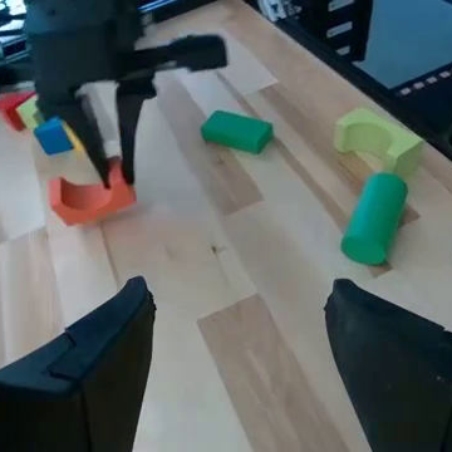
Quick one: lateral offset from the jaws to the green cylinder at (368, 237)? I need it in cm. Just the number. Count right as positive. 9.5
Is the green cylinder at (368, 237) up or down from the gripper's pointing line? down
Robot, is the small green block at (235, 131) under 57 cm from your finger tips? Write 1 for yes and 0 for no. 1
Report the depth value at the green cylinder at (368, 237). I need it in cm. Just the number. 25.7
